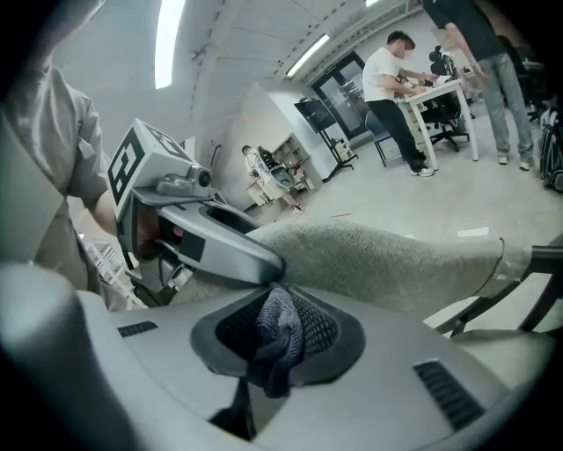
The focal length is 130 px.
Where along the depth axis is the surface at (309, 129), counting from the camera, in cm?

276.6 centimetres

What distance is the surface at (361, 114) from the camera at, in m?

3.165 metres

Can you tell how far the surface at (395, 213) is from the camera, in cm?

93.2 centimetres

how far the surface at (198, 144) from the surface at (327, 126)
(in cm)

323.4 centimetres

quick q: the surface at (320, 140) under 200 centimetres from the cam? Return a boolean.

False

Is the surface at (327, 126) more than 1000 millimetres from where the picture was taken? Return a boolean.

True

